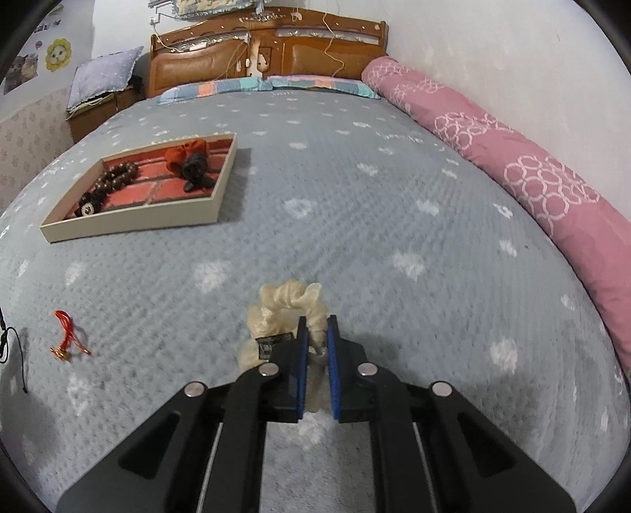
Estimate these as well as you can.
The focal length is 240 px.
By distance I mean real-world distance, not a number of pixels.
How distant is the point at (265, 241) from the point at (488, 195)?
Answer:
17.5 inches
Between the point at (310, 80) and the point at (265, 241), which is at greater depth?
Answer:
the point at (310, 80)
what is distance between the point at (350, 167) and the point at (510, 218)
Answer:
12.5 inches
Which of these is closer to the viewer: the point at (350, 167) or the point at (325, 444)?
Answer:
the point at (325, 444)
Check whether the distance from the camera to the point at (350, 449) exceeds 10 inches. Return a boolean.
Answer:
false
If you measured straight from the point at (350, 449) to the point at (310, 80) with a ruler, what would you get?
Answer:
60.4 inches
